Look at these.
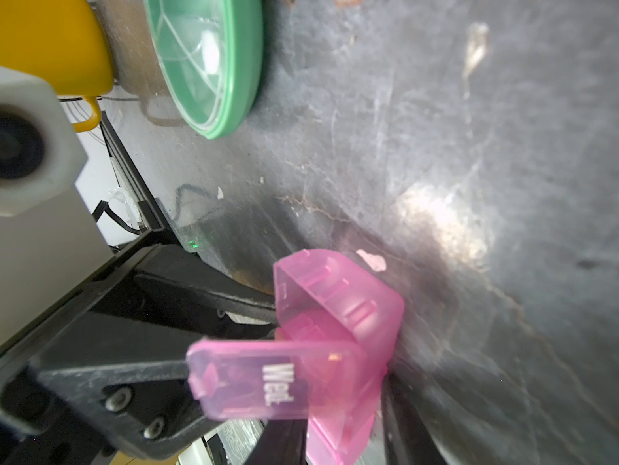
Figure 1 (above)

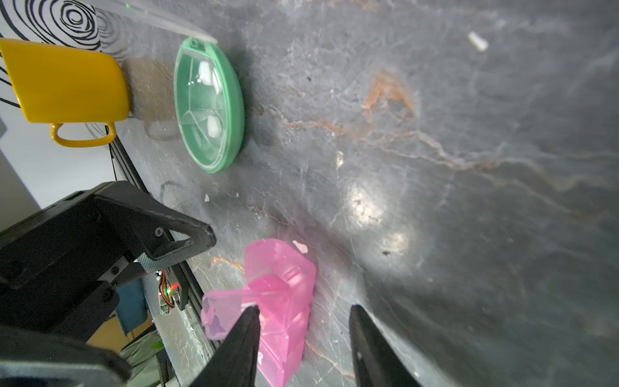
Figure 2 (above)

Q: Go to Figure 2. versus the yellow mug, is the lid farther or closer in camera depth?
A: closer
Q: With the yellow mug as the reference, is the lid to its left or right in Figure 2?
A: right
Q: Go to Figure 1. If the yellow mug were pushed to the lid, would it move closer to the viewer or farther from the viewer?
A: closer
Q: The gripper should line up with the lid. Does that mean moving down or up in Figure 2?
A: up
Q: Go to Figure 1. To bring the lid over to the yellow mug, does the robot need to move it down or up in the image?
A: up
